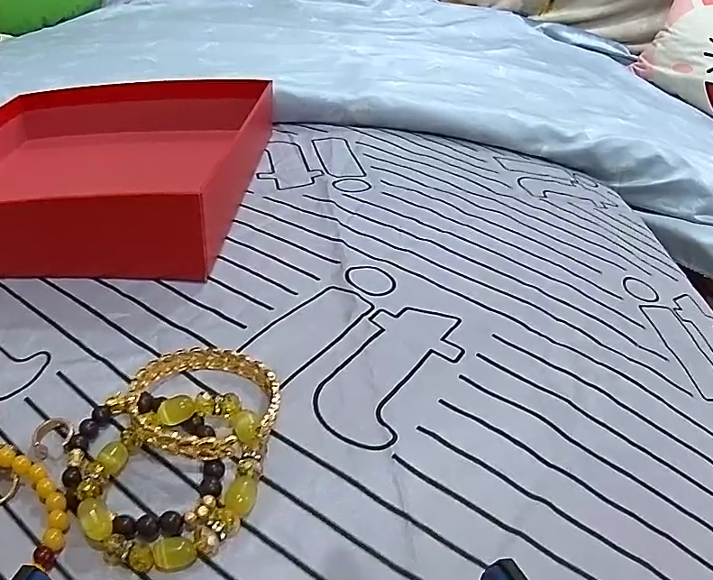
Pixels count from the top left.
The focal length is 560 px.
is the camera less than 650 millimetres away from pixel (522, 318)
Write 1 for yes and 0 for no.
1
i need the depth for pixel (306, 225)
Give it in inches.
13.1
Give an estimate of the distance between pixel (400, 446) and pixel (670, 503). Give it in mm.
118
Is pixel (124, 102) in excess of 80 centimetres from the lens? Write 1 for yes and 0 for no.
0
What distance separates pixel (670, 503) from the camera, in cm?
19.2
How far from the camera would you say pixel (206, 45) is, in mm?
621
